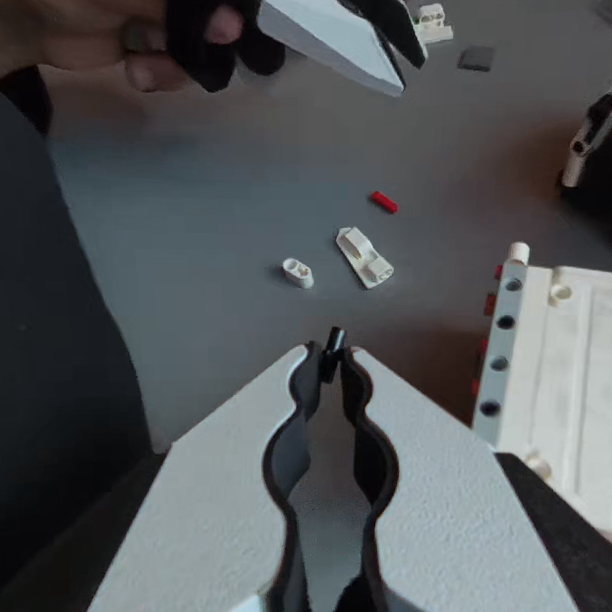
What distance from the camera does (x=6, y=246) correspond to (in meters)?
0.160

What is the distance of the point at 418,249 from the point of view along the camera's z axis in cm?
26.3

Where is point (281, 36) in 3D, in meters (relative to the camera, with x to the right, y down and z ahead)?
(-0.008, -0.102, 0.236)

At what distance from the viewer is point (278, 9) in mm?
227

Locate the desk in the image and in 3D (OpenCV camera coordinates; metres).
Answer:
(225, 178), at (-0.043, -0.065, 0.313)

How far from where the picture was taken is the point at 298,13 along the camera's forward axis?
0.749 feet

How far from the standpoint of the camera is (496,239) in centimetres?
25.9

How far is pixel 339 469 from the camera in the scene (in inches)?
8.19

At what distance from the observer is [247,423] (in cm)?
10.1

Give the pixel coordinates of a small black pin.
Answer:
[332,353]

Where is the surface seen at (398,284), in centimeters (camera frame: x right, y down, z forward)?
(4.5, -0.8, 25.4)

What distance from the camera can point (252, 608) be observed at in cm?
6.3
